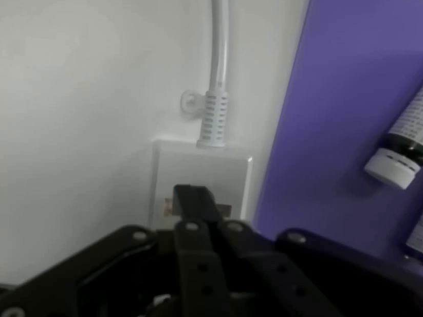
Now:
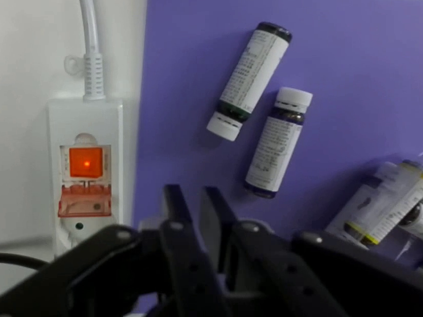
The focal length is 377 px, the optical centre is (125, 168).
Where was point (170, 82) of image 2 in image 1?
[323, 106]
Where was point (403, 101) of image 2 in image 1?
out of view
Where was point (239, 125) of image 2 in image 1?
[416, 168]
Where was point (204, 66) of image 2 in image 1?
[372, 90]
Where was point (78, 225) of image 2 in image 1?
hidden
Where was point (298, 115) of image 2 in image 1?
out of view
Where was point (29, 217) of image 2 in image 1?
hidden
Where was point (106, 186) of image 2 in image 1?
hidden
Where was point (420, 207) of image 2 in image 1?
out of view
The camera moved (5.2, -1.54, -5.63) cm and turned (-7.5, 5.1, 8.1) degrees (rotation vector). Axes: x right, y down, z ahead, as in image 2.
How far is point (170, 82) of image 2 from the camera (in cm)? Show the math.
In image 1: (323, 106)
Lens distortion: small
Without the rotation = (323, 106) rotated by (7.5, -5.1, -8.1) degrees = (274, 33)
Disparity in x = 274 - 170 = 104 px
Pixels from centre = 274 - 125 = 149 px
Depth = (focal length * move right - pixels from centre * move ahead) / disparity = (377 * 5.2 - 149 * (-5.63)) / 104 = (1960.4 - (-838.87)) / 104 = 2799.27 / 104 = 26.9 cm
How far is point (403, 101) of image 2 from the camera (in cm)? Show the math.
In image 1: out of view, so can't triangulate
Depth: about 28.2 cm
